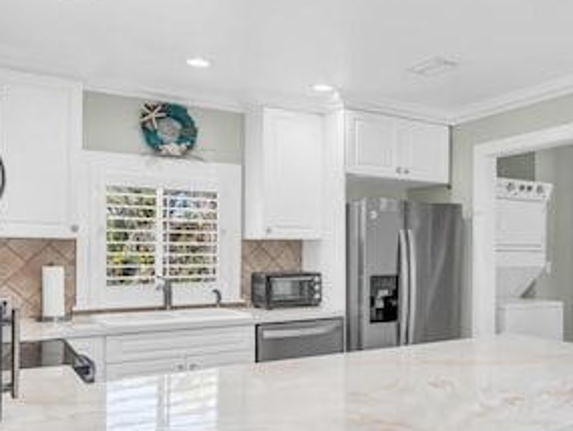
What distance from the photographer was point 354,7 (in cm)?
272

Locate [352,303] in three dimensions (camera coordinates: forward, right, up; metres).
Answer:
(4.12, 0.47, -0.61)

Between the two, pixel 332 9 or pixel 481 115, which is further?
pixel 481 115

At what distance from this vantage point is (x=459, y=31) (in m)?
2.90

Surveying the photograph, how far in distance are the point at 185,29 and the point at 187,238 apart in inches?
65.0

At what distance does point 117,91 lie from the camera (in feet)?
13.7

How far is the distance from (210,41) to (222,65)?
1.26ft

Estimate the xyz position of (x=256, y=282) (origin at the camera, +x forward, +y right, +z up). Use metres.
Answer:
(4.30, -0.18, -0.48)

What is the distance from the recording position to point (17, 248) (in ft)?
13.1

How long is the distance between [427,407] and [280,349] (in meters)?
2.55

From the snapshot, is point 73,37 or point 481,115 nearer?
point 73,37

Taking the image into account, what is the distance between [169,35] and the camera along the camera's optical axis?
127 inches

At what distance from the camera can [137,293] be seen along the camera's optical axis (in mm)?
4192

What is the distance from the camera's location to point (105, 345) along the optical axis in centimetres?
354

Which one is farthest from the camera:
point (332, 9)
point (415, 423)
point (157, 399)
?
point (332, 9)

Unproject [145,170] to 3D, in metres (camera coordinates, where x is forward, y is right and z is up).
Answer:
(4.29, -0.88, 0.29)

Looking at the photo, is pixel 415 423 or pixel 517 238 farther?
pixel 517 238

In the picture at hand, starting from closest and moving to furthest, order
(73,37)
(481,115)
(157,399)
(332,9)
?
1. (157,399)
2. (332,9)
3. (73,37)
4. (481,115)

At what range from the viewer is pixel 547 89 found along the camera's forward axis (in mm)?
3618

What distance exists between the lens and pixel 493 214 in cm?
428

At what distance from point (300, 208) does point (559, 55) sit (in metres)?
2.02

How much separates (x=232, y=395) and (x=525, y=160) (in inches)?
179

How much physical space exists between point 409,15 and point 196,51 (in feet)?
4.03
